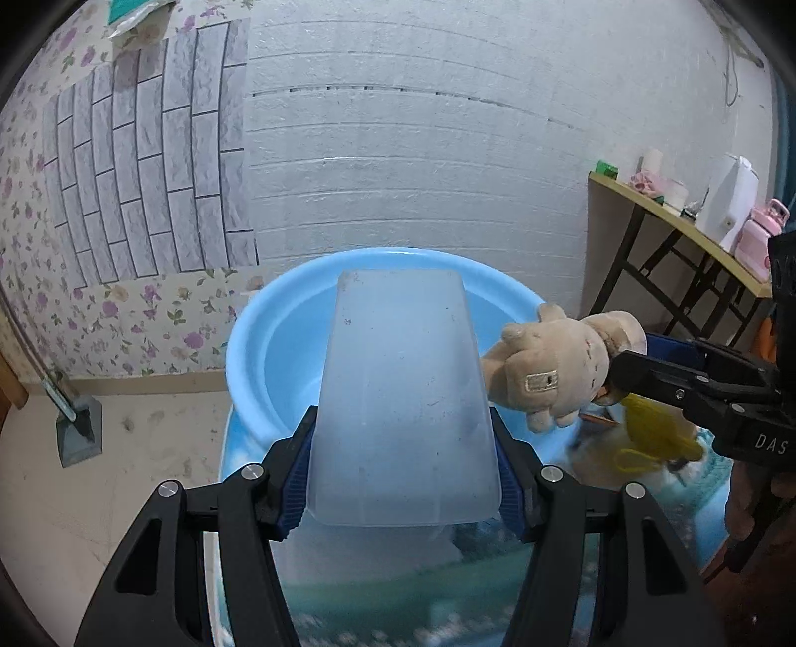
Do you know how wide the frosted plastic box is? Use centimeters. Reply in plain English.
From the image, the width of the frosted plastic box is estimated at 5.8 cm.
